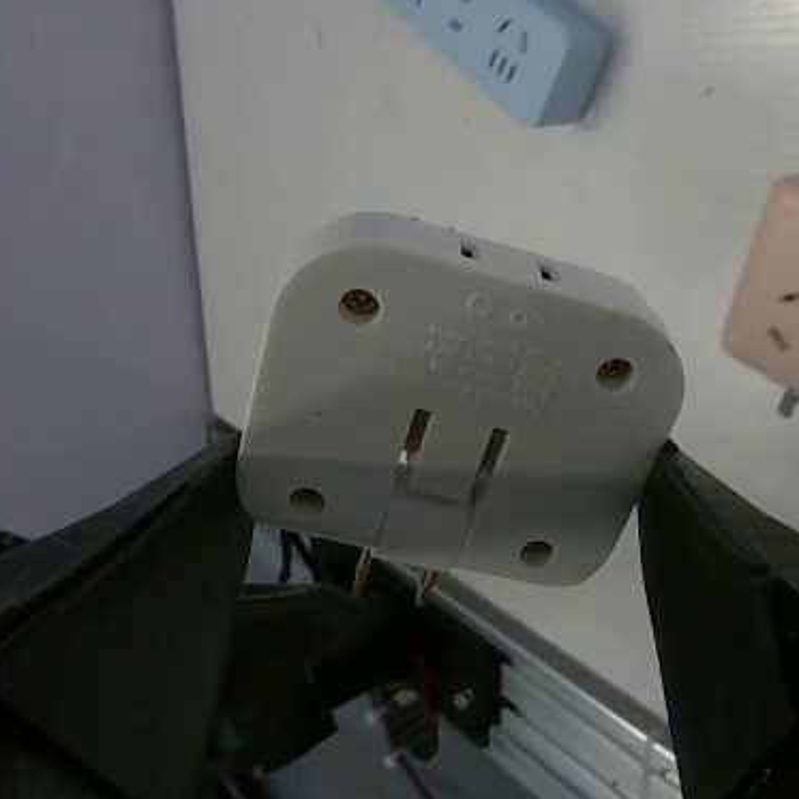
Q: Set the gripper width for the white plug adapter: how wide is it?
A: Looks like 0.063 meters.
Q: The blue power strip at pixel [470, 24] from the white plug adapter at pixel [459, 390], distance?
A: 0.272 meters or so.
